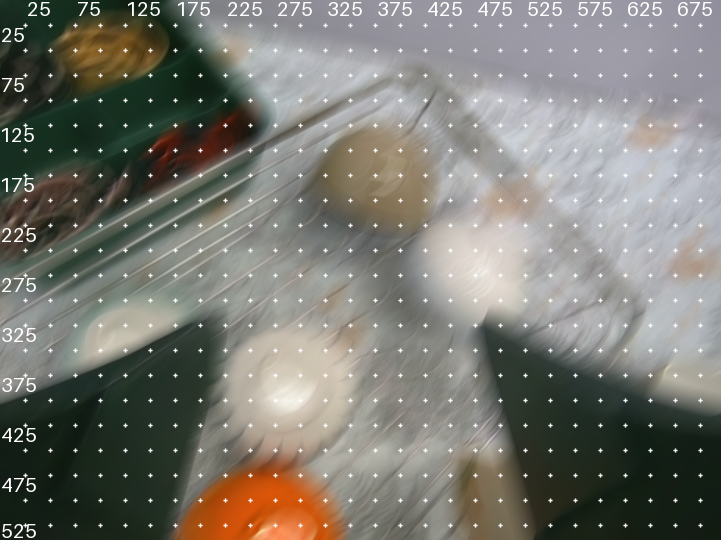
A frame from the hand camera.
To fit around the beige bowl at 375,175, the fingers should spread 0.099 metres.
